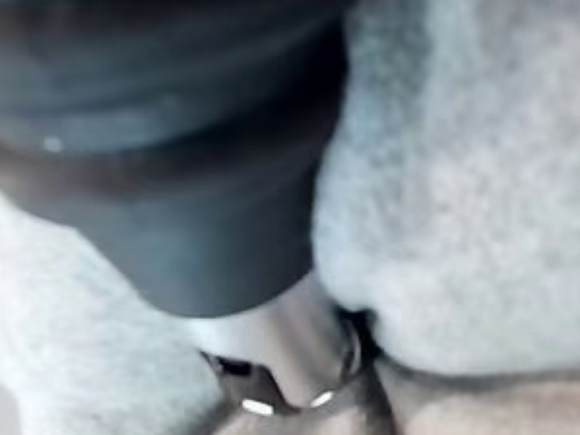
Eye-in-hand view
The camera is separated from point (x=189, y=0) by 6.4 centimetres.
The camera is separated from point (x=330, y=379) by 8.9 centimetres.
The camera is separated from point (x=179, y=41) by 6.4 centimetres.
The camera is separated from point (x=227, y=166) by 7.0 centimetres.
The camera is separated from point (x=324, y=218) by 7.6 centimetres.
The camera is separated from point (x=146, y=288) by 8.3 centimetres.
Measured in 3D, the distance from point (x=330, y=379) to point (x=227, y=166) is 3.9 centimetres.
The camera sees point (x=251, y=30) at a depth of 6.4 centimetres.
